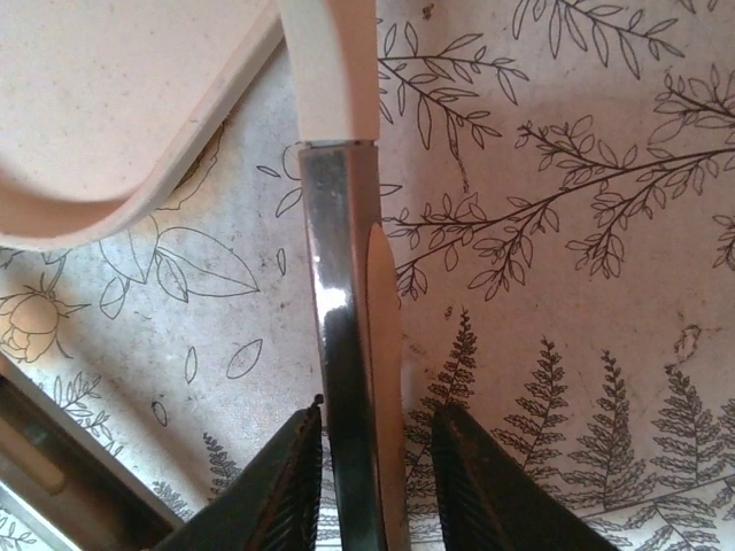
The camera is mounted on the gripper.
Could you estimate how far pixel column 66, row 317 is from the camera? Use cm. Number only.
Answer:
10.7
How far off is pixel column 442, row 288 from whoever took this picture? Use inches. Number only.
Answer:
3.7
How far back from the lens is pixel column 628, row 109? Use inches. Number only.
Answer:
3.4
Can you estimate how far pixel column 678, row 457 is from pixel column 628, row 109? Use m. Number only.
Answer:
0.072
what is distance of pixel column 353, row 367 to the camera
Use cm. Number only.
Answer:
7.1
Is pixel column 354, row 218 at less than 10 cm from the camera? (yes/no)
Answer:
yes
